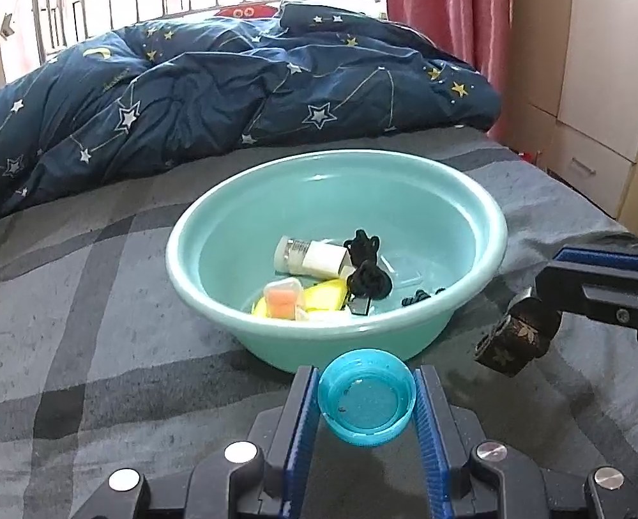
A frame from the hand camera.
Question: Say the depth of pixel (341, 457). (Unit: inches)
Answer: It's about 9.2 in away.

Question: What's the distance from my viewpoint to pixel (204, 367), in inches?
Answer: It's roughly 12.0 in from the lens.

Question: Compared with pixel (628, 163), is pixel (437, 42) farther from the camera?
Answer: Yes

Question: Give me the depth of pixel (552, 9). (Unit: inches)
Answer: Maybe 36.3 in.

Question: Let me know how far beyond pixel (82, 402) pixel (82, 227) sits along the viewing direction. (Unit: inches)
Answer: Close to 9.9 in.

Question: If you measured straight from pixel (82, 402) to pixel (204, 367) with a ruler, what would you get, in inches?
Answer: Somewhere around 4.8 in.

